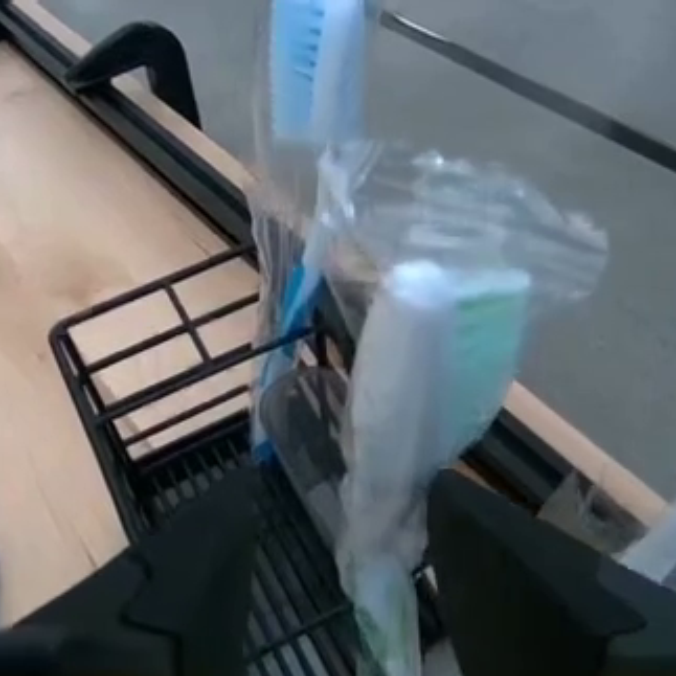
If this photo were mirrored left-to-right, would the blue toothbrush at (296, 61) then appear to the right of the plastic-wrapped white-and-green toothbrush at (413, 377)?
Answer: yes
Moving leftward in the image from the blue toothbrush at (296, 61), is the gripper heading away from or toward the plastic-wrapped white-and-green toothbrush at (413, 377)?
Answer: away from
